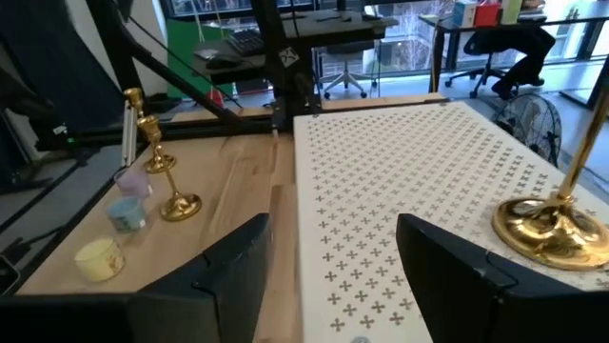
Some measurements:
the tall brass candle stick holder at [548, 230] vertical alignment error from the gripper axis, hand camera: Down: 4.7 cm.
the tall brass candle stick holder at [548, 230] L-R distance from jaws: Right: 14.1 cm.
required lateral move for the gold stem at [569, 181]: Right.
approach-axis distance from fingertips to the gold stem at [569, 181]: 7.7 cm.
